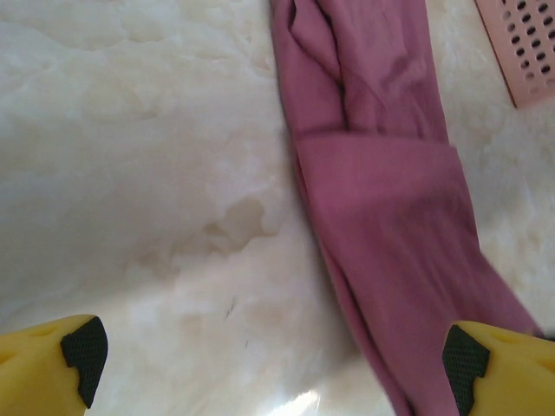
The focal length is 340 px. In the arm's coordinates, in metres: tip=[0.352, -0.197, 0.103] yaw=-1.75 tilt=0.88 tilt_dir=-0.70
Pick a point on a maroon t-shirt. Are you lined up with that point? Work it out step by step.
Maroon t-shirt: at (381, 173)
Spot straight below the gripper: (182, 322)
Offset right in the picture ≈ 0.122 m
Offset up in the picture ≈ 0.094 m
Picture right, in the arm's axes = (cos(yaw), sin(yaw)) = (cos(-1.75), sin(-1.75)) = (-0.178, -0.984)
Picture up, in the arm's axes = (-sin(yaw), cos(yaw)) = (0.984, -0.178)
Move = offset right × picture right + offset up × picture up = 0.122 × (-0.178, -0.984) + 0.094 × (0.984, -0.178) = (0.071, -0.137) m
Target = tip + move = (0.352, -0.197) + (0.071, -0.137) = (0.423, -0.334) m
Distance to move = √(0.071² + (-0.137)²) = 0.154 m
Lined up (within 0.02 m)? 0.154 ≥ 0.02, so no
